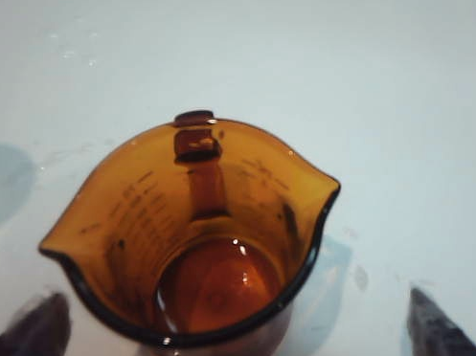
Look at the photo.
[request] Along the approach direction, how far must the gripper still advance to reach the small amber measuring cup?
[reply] 0.048m.
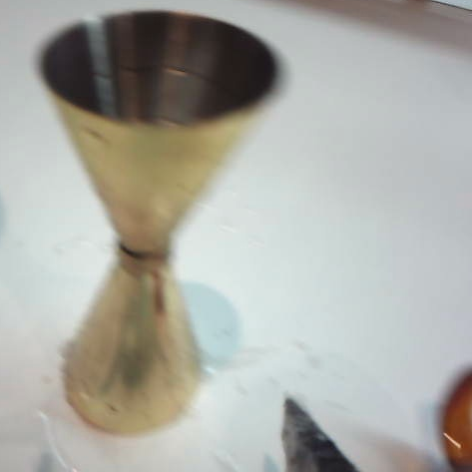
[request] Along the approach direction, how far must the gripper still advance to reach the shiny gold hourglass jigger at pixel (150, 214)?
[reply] 0.015m.
